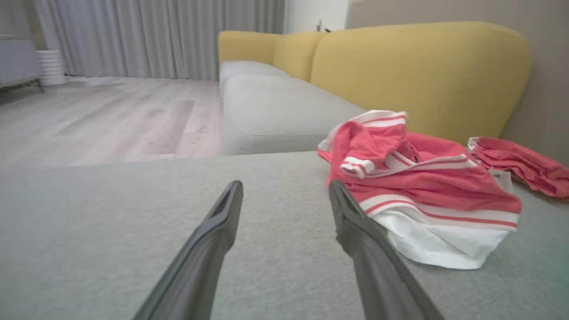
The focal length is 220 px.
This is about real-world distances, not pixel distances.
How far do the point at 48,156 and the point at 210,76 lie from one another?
2.619 m

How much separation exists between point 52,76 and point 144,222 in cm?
322.6

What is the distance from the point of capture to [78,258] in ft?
0.549

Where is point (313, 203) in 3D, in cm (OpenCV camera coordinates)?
(3.4, 3.9, 25.2)

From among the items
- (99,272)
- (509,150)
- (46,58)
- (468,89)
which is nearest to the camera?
(99,272)

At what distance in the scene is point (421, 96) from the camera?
68.6 centimetres

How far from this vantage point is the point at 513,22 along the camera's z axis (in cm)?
66.6

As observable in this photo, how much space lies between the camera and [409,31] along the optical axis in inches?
29.88

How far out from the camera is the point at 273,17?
121.75 inches

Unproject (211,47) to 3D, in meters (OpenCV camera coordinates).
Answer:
(-1.050, -1.759, 3.069)

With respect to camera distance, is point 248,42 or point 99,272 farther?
point 248,42

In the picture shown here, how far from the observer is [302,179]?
299 millimetres

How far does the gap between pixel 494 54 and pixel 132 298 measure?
880 mm

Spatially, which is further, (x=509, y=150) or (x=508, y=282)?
(x=509, y=150)

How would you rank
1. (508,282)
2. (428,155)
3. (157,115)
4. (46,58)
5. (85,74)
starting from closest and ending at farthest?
(508,282) → (428,155) → (157,115) → (46,58) → (85,74)

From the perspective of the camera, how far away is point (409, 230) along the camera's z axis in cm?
20.5

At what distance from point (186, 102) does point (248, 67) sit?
2.202ft

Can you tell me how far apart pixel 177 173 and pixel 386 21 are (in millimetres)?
1491

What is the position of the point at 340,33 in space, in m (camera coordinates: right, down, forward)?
(0.324, -0.791, 1.236)

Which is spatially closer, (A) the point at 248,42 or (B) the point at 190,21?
(A) the point at 248,42

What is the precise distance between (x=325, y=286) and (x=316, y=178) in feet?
0.520

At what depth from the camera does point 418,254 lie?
0.193 metres

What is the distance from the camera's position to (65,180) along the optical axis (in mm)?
265
